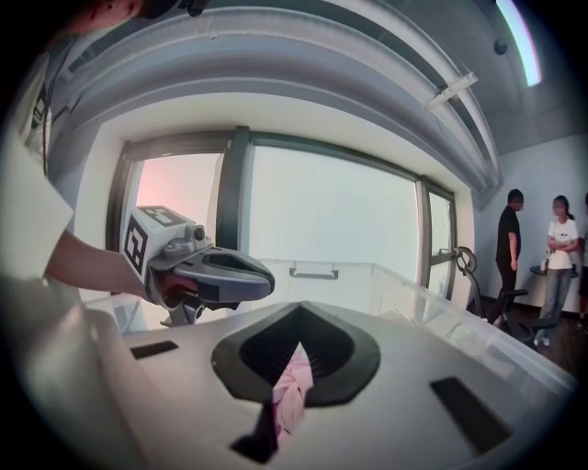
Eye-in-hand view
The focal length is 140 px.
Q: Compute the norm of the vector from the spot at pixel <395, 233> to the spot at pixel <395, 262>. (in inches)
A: Around 10.1 in
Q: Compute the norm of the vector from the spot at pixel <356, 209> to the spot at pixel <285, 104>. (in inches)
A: Around 30.6 in
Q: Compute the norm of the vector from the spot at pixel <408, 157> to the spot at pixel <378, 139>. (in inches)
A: Around 14.1 in
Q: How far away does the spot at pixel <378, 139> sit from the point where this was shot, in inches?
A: Around 28.0 in
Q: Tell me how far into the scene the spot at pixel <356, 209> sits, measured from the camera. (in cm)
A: Around 93.5 cm
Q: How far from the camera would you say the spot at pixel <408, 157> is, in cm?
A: Around 82.1 cm
